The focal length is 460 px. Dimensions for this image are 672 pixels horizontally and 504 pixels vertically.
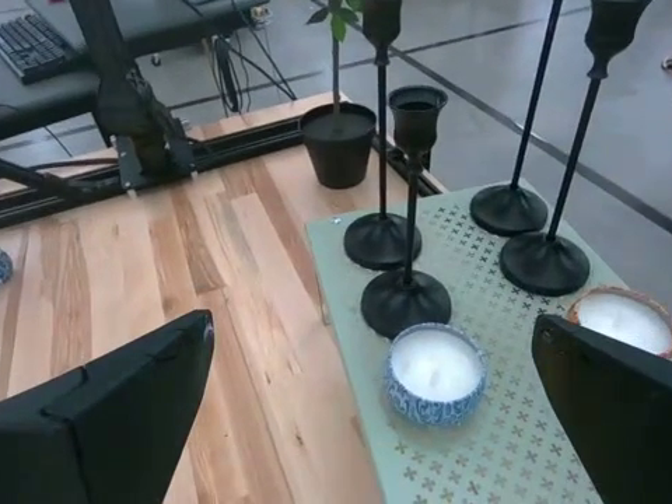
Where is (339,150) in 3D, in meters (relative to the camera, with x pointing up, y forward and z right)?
(0.149, 0.670, 0.005)

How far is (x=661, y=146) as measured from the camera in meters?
2.355

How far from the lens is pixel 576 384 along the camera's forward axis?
0.091 metres

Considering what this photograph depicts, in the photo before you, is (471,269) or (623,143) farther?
(623,143)

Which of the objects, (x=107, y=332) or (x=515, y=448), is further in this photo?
(x=107, y=332)

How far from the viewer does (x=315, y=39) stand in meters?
3.586

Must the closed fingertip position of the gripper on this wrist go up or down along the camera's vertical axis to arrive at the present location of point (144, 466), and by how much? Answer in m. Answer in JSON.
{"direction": "down", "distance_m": 0.018}

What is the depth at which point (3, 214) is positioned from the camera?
0.711 metres

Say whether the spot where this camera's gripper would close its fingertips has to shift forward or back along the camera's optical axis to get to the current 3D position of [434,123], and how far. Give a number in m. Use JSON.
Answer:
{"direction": "forward", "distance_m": 0.140}

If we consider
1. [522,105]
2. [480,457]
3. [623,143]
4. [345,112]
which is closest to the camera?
[480,457]

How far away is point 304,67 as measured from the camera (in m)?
3.170

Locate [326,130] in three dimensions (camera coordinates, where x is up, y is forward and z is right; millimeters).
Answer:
(183, 688, -14)

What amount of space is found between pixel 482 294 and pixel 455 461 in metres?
0.138

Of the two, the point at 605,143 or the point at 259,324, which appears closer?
the point at 259,324

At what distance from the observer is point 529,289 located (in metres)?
0.358

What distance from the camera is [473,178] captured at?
2201 mm

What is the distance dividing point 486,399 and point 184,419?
252 millimetres

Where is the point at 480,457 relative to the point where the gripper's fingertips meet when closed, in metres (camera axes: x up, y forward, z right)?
(-0.104, 0.162, 0.077)

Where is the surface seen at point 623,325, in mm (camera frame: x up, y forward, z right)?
(-49, 305, 194)

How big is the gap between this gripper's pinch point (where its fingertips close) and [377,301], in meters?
0.241

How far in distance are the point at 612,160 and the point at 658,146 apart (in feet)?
0.992

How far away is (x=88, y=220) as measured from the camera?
28.19 inches

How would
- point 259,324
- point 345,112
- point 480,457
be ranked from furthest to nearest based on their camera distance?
point 345,112, point 259,324, point 480,457

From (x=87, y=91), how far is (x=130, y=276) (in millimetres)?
537

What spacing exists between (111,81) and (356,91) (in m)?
2.399

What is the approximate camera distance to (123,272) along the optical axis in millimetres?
624

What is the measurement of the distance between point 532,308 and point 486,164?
207.2cm
